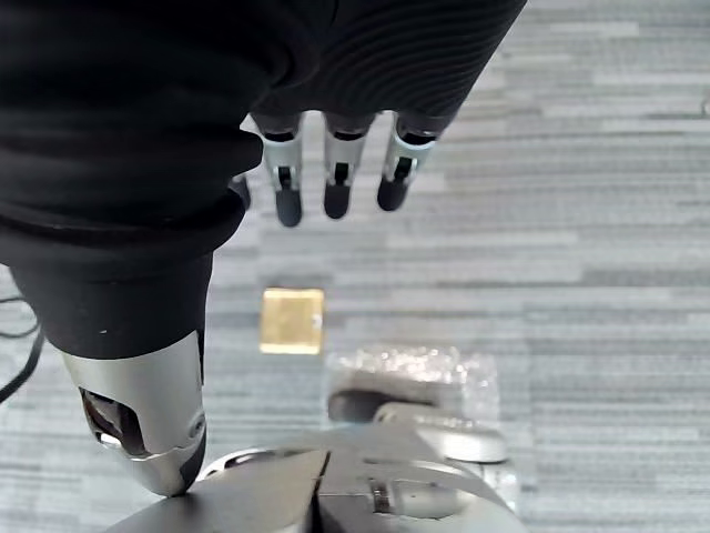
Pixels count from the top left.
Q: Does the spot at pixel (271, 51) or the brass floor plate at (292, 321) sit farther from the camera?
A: brass floor plate at (292, 321)
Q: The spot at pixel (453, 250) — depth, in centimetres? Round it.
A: 62
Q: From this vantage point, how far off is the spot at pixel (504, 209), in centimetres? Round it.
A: 63
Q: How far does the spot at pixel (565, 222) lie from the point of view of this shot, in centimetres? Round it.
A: 62
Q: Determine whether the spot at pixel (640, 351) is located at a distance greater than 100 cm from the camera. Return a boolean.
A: false
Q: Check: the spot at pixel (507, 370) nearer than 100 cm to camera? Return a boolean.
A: true
